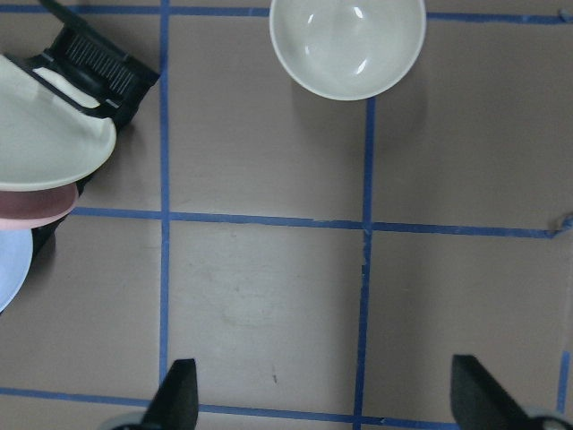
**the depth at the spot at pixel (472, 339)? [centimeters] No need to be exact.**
49

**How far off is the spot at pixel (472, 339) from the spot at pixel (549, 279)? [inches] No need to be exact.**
4

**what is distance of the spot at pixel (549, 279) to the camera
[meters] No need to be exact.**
0.48

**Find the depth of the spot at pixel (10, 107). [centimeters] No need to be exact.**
43

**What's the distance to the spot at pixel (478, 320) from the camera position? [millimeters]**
491

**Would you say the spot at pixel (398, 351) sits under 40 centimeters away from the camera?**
No.

